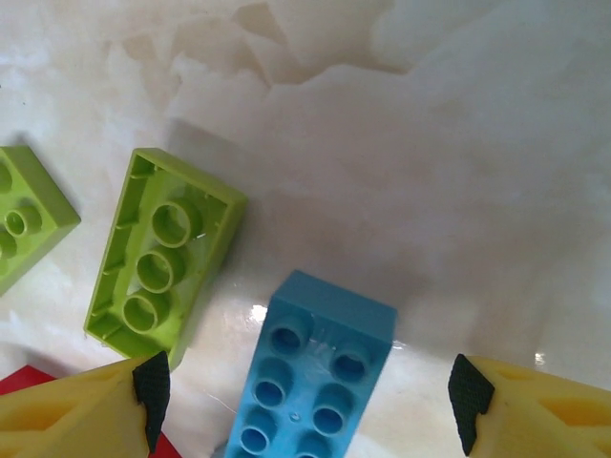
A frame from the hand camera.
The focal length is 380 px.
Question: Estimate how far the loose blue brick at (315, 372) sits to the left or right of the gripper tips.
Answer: right: 0.2 centimetres

